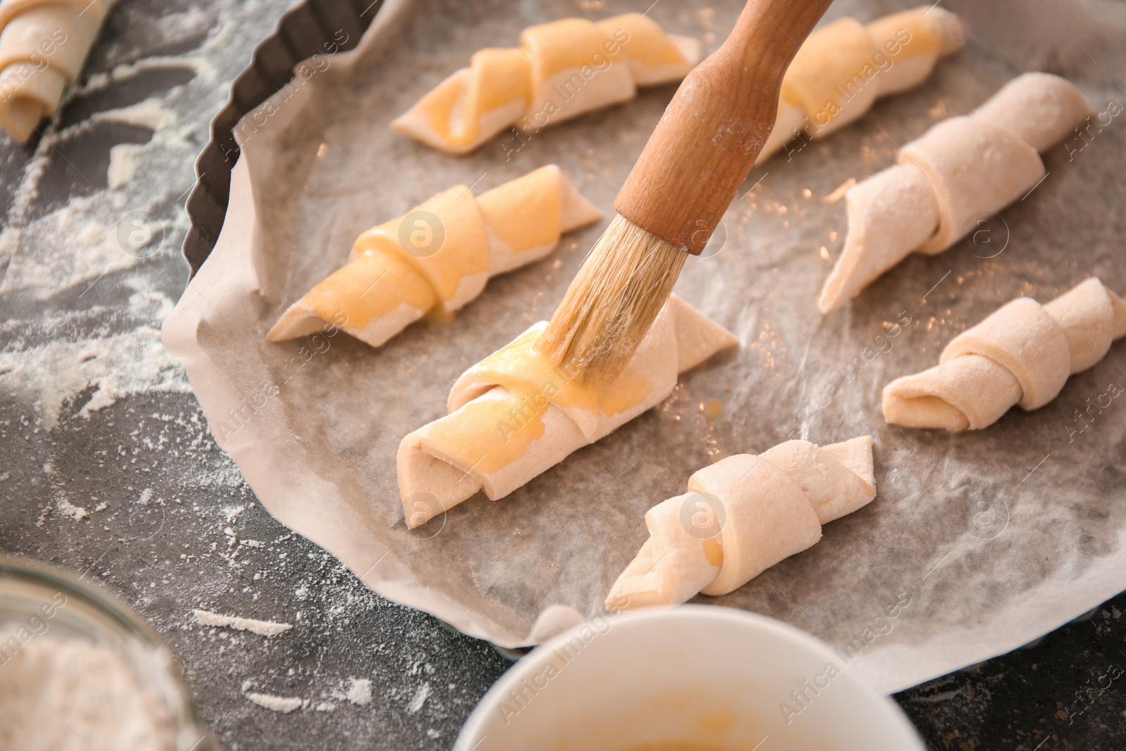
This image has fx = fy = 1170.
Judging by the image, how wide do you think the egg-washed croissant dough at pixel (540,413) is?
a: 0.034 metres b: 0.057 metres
a
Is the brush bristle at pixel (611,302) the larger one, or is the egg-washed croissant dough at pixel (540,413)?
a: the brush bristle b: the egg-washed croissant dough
b
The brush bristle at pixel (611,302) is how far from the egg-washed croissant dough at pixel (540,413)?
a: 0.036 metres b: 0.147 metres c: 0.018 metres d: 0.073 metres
a
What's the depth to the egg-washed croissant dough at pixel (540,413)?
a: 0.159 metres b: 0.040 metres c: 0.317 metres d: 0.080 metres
c
